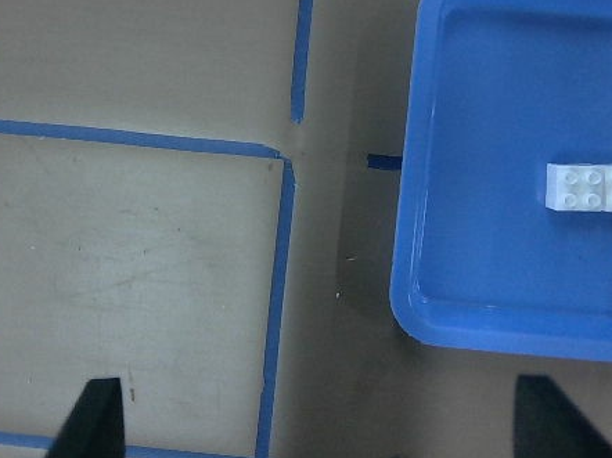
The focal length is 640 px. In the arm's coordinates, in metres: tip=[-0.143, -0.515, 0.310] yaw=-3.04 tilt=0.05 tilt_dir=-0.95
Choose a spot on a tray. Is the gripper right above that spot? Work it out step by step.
Tray: pixel (537, 60)
Spot straight below the gripper: (300, 204)
Offset right in the picture ≈ 0.172 m
Offset up in the picture ≈ 0.105 m
Picture right, in the arm's axes = (cos(yaw), sin(yaw)) = (cos(-3.04), sin(-3.04)) = (-0.995, -0.101)
Picture up, in the arm's axes = (-sin(yaw), cos(yaw)) = (0.101, -0.995)
Move = offset right · picture right + offset up · picture up = 0.172 · (-0.995, -0.101) + 0.105 · (0.101, -0.995) = (-0.161, -0.122) m
New position = tip + move = (-0.143, -0.515) + (-0.161, -0.122) = (-0.304, -0.637) m
Length of the move = √((-0.161)² + (-0.122)²) = 0.202 m
Lined up (within 0.02 m)? 0.202 ≥ 0.02, so no
